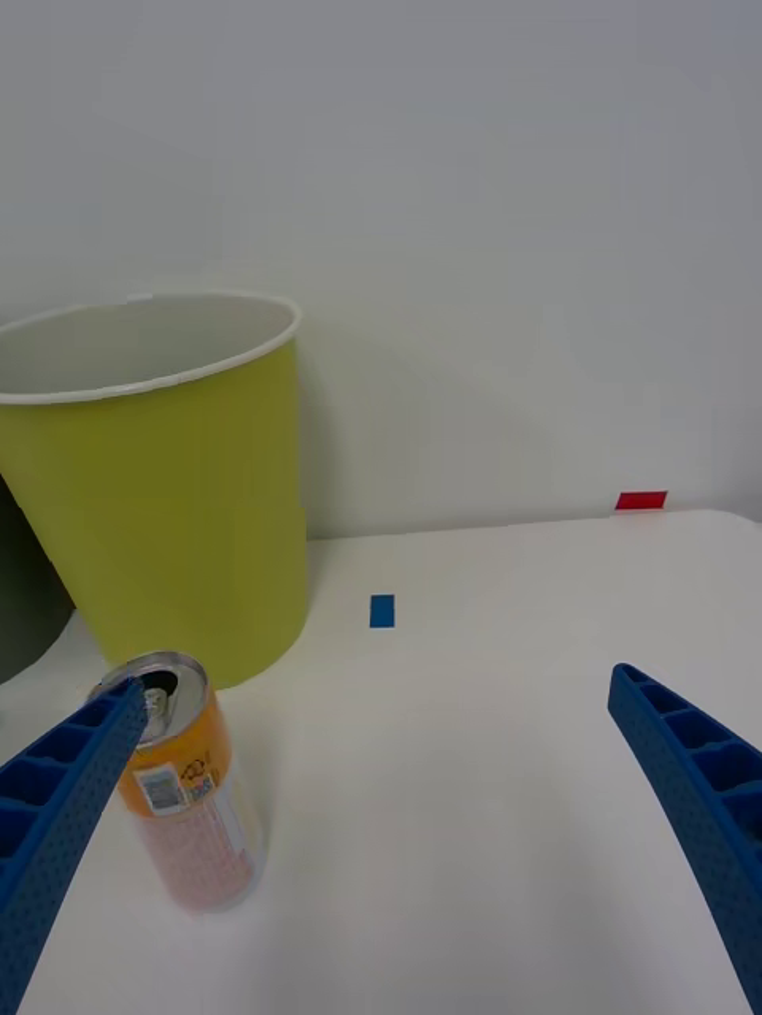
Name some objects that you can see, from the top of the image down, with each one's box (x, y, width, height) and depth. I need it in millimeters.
- yellow-green bin: [0, 293, 306, 394]; 316 mm
- blue tape piece: [370, 595, 25, 33]; 489 mm
- orange soda can: [90, 652, 174, 258]; 251 mm

